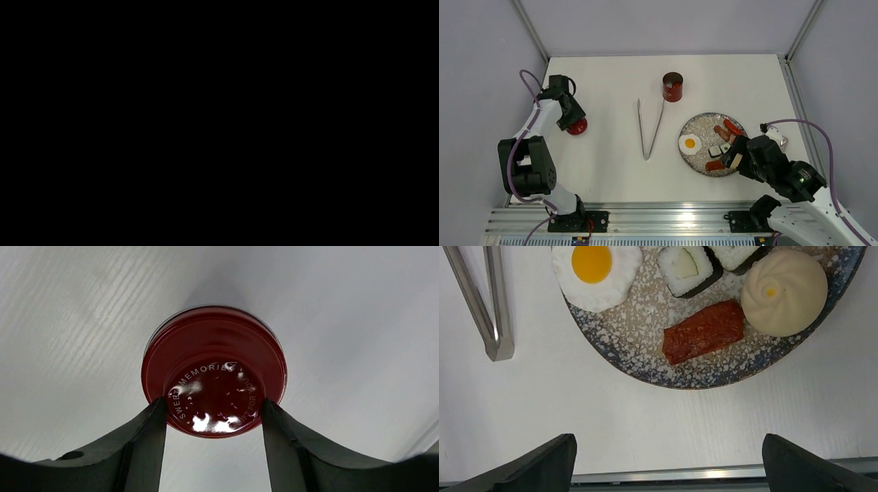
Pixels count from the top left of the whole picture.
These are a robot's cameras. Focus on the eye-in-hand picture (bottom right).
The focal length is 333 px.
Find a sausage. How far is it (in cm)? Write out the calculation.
Position in the image: (704, 332)
Edge pixels: (696, 313), (711, 352)
Size in the image = sqrt((711 - 696)**2 + (352 - 313)**2) = 42 px
Physical size ~ 3.4 cm
Distance = focal length * physical size / size in the image = 333 * 3.4 / 42 = 27.0 cm
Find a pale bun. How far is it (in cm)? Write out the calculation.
Position in the image: (785, 292)
Edge pixels: (761, 259), (806, 326)
Size in the image = sqrt((806 - 761)**2 + (326 - 259)**2) = 81 px
Physical size ~ 5.6 cm
Distance = focal length * physical size / size in the image = 333 * 5.6 / 81 = 23.0 cm
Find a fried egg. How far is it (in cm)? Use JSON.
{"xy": [594, 259], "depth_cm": 30.2}
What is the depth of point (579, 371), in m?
0.36
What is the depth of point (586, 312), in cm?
32.5
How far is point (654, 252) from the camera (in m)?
0.29
